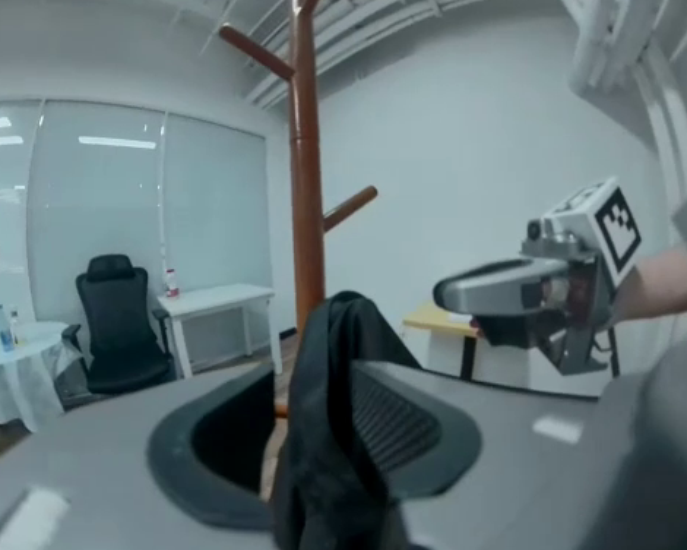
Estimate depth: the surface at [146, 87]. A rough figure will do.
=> About 104 centimetres from the camera.
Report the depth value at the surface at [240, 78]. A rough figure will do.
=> About 176 centimetres.
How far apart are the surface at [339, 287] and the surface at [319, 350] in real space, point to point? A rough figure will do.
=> The distance is about 204 centimetres.
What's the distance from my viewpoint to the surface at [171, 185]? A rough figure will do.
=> Somewhere near 144 centimetres.
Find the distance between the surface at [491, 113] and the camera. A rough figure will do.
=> Around 118 centimetres.
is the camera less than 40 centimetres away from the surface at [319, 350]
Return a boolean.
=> True
